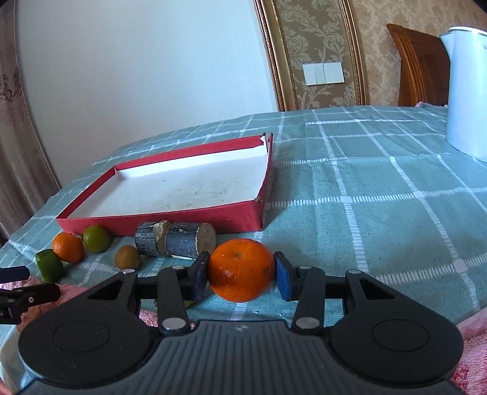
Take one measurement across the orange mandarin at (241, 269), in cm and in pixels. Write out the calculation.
Physical size ≈ 3.7 cm
Opposite edges: (241, 238), (241, 302)
Size in pixels = 302 - 238 = 64 px
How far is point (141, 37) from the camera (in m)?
0.697
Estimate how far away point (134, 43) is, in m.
0.705
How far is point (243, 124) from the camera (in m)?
0.578
